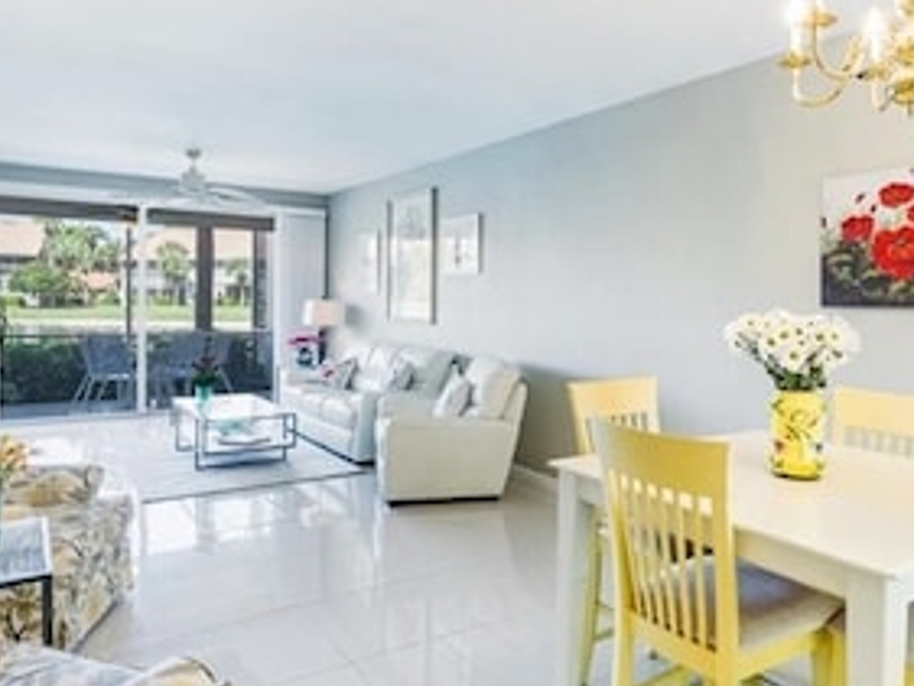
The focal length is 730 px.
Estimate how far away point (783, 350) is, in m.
2.02
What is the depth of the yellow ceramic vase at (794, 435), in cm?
204.5
